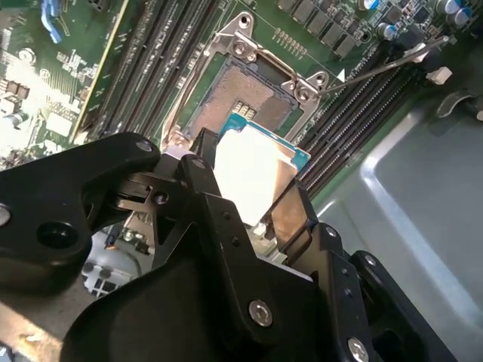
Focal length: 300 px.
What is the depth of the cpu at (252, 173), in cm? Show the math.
Real size ≈ 3.9 cm
Endpoints: (215, 151), (282, 191)
Apparent size = √((282 − 215)² + (191 − 151)²) = 78 px
Distance from the camera = focal length × real size ÷ apparent size = 300 × 3.9 ÷ 78 = 15.0 cm
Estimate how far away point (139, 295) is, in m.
0.06
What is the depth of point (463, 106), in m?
0.17
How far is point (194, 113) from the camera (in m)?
0.19
